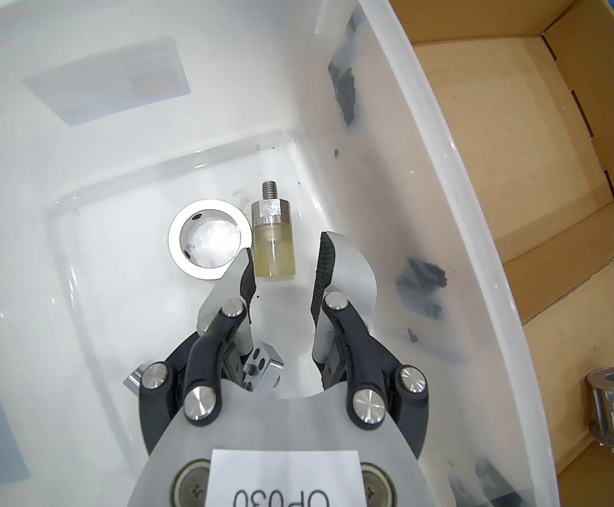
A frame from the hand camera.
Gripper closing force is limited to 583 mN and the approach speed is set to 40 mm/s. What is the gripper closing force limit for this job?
583 mN
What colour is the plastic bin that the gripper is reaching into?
The plastic bin is white.
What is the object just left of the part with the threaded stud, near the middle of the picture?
It is a round, silvery metal ring with holes in its side.
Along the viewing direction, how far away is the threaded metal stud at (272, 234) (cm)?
13.4
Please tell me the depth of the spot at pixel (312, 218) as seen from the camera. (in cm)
15.9
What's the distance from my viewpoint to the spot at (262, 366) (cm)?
12.9
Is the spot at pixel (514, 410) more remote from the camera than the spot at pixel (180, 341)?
no
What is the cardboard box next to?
The cardboard box is next to the plastic bin, on its right side.
